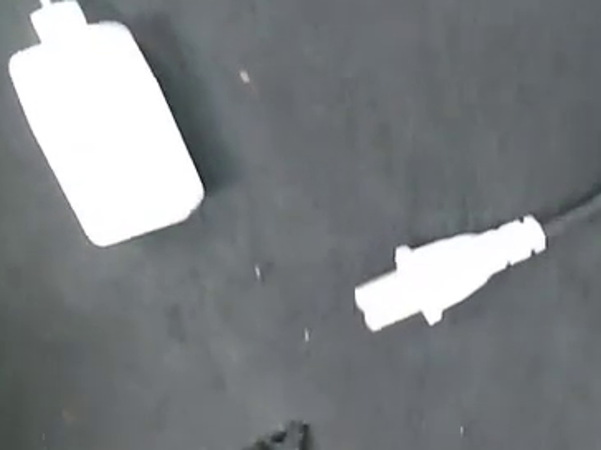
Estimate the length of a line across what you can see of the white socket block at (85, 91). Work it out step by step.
Actual size ≈ 3.3 cm
Edge pixels: (26, 121), (146, 61)
Size in pixels = √((146 - 26)² + (121 - 61)²) = 134 px
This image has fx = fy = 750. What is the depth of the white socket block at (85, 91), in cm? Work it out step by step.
Distance from the camera = focal length × actual size / size in pixels = 750 × 3.3 / 134 = 18.5 cm
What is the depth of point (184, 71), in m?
0.196
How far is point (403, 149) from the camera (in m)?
0.202
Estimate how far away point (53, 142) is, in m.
0.186
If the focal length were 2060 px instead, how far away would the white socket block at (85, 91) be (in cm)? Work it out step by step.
Distance from the camera = focal length × actual size / size in pixels = 2060 × 3.3 / 134 = 50.7 cm
